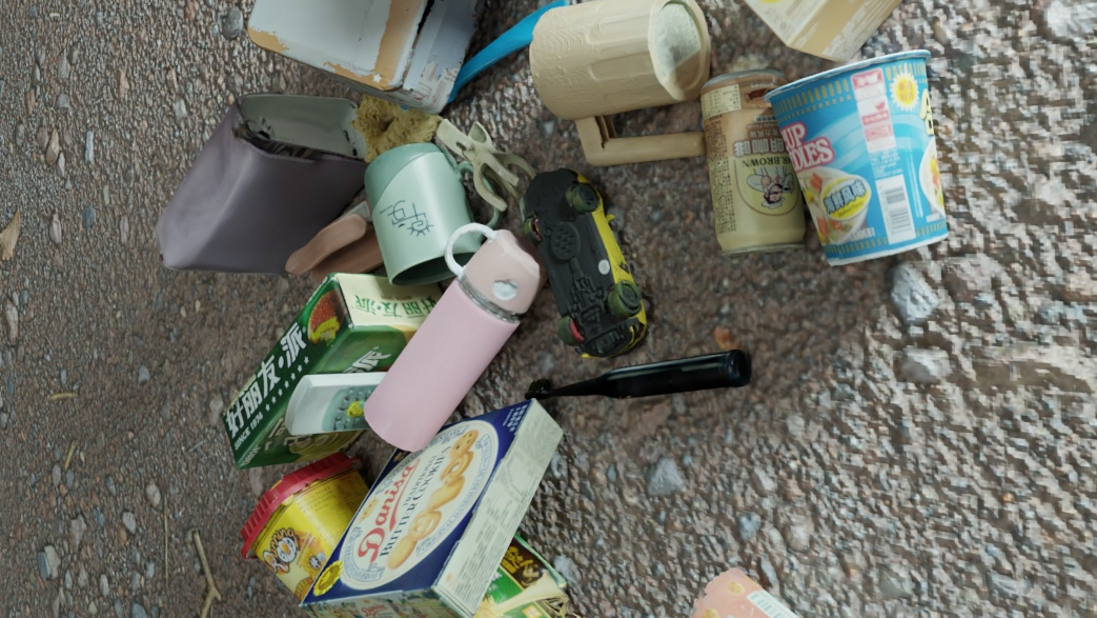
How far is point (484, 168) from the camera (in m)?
0.801
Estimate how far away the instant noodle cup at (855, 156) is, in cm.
57.1
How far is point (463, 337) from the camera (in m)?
0.767
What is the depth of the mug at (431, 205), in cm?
83.4
